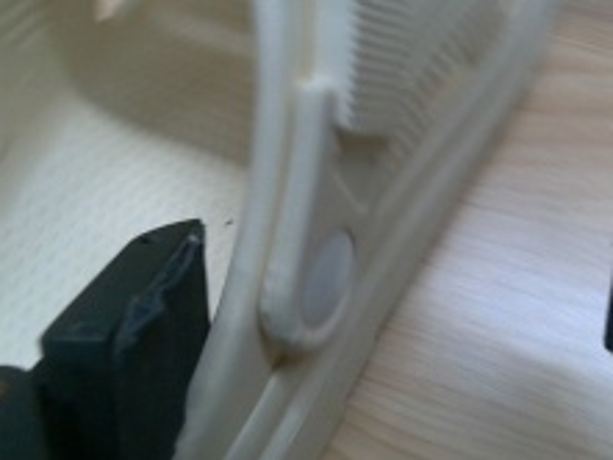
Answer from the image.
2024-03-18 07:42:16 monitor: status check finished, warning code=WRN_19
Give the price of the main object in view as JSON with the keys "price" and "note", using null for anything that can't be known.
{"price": null, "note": "The price can't be told from the photo."}

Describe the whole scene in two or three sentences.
A close-up, slightly blurry view shows a cream plastic clog with a textured inside and a round rivet on its side. It rests on a pale surface with a wood grain. Dark gripper parts show at the edges of the picture.

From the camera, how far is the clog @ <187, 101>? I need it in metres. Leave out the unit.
0.178

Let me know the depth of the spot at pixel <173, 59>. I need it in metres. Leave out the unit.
0.179

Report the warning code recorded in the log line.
WRN_19

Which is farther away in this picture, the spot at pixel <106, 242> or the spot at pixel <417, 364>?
spot at pixel <106, 242>

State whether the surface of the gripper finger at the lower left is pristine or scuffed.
Scuffed

